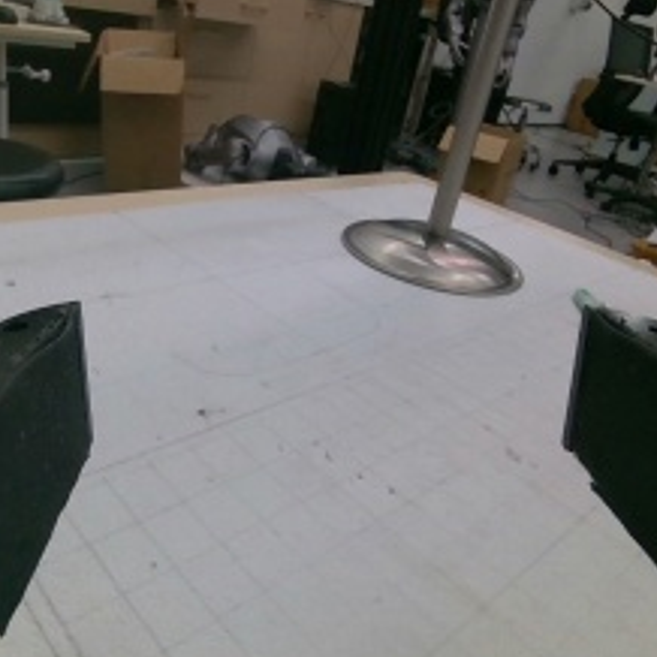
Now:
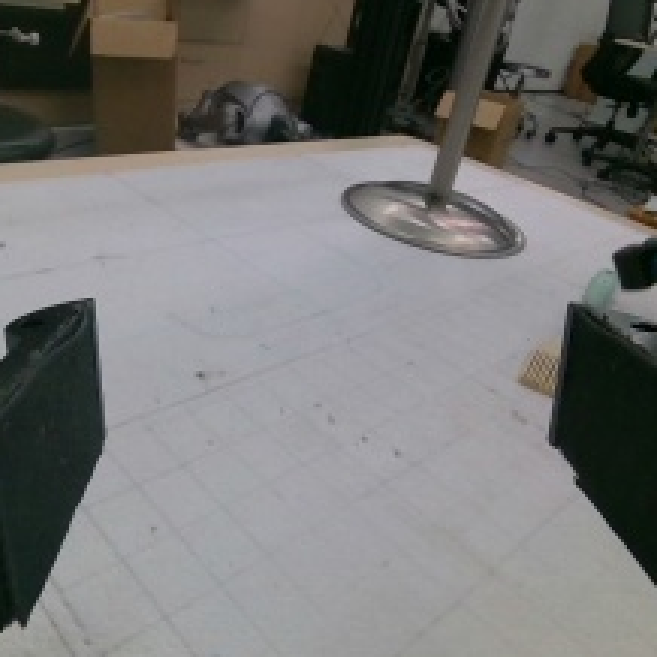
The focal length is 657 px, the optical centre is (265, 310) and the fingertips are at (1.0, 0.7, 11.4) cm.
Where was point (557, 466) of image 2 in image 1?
[551, 502]
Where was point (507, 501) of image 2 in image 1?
[499, 539]
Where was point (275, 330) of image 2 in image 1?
[275, 368]
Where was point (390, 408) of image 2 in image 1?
[386, 446]
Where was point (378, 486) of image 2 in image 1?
[373, 523]
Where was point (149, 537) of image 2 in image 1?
[149, 573]
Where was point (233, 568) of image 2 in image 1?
[231, 603]
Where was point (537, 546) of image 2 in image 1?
[527, 584]
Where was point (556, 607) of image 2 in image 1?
[544, 644]
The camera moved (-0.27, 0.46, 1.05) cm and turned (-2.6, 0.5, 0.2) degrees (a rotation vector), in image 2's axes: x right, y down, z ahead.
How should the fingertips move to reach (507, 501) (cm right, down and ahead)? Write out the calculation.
In image 1: (499, 539)
Lens distortion: small
Corrected for the turn = (499, 539) rotated by (2.6, -0.5, -0.2) degrees = (490, 505)
Disparity in x = 490 - 507 = -17 px
Pixels from centre = 490 - 265 = 225 px
Depth = (focal length * move right - pixels from centre * move ahead) / disparity = (657 * (-0.27) - 225 * 1.05) / (-17) = (-177.39 - 236.25) / (-17) = -413.64 / (-17) = 24.3 cm
Right of the camera = (x - centre x) * depth / focal length = (507 - 265) * 24.3 / 657 = 9.0 cm
Down from the camera = (y - centre y) * depth / focal length = (501 - 310) * 24.3 / 657 = 7.1 cm
Offset = (right, down, depth) - fingertips = (9.0, 7.1, 24.3) - (1.0, 0.7, 11.4) = (8.0, 6.4, 12.9) cm
Would the fingertips close on that exact spot? no
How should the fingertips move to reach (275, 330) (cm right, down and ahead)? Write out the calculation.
In image 1: (275, 368)
Lens distortion: small
Corrected for the turn = (275, 368) rotated by (2.6, -0.5, -0.2) degrees = (269, 338)
Disparity in y = 338 - 330 = 8 px, too small to triangulate
Depth by eye ~ 33.5 cm
Right of the camera = (x - centre x) * depth / focal length = (275 - 265) * 33.5 / 657 = 0.5 cm
Down from the camera = (y - centre y) * depth / focal length = (330 - 310) * 33.5 / 657 = 1.0 cm
Offset = (right, down, depth) - fingertips = (0.5, 1.0, 33.5) - (1.0, 0.7, 11.4) = (-0.5, 0.3, 22.1) cm
Would the fingertips close on that exact spot? no
